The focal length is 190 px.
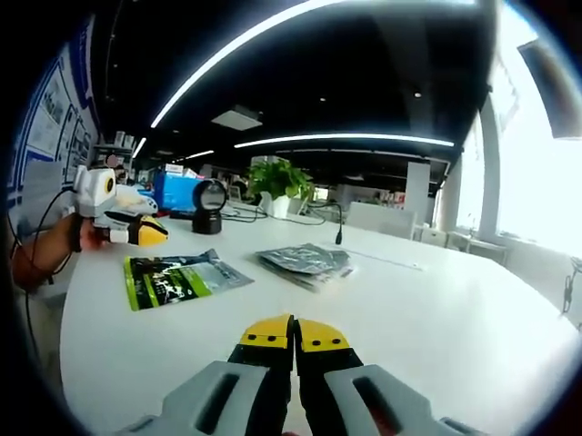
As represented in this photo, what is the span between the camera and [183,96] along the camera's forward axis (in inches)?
107.16

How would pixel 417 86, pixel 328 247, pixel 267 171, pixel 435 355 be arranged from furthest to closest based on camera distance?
pixel 417 86 → pixel 267 171 → pixel 328 247 → pixel 435 355

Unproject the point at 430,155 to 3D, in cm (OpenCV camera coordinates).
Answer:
(337.8, -178.9, 400.7)

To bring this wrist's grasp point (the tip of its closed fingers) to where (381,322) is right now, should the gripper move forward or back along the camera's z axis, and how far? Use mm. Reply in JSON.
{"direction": "forward", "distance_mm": 46}

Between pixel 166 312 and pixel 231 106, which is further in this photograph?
pixel 231 106

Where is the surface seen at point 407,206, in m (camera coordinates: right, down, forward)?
(2.875, -0.465, 4.660)

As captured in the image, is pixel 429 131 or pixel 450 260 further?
pixel 429 131

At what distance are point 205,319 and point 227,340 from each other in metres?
0.034

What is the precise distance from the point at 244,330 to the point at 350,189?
550.1cm

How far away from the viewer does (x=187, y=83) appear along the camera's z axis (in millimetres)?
2088

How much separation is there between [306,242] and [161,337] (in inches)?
17.78

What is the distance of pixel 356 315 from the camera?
0.620ft

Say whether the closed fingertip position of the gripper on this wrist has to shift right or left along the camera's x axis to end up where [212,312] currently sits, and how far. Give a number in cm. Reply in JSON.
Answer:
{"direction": "left", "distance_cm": 9.5}

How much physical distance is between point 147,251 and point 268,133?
16.421ft

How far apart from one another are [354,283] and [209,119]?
5093 millimetres

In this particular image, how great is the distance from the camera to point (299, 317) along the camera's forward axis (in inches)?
6.83

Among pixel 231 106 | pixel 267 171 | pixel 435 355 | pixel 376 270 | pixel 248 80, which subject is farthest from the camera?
pixel 231 106

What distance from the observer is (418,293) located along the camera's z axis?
0.251m

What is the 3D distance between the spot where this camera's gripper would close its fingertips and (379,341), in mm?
79

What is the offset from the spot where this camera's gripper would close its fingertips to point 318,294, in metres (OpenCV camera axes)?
(0.010, 0.034, 0.104)

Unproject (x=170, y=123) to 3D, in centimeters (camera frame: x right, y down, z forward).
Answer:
(-365.2, -280.4, 387.4)

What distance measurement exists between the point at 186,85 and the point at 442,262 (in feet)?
12.475

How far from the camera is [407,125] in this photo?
3003 mm

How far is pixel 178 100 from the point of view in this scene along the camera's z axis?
109.45 inches

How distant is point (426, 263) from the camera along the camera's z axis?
446mm

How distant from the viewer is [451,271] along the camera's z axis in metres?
0.385

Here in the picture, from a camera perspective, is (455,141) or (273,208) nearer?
(273,208)
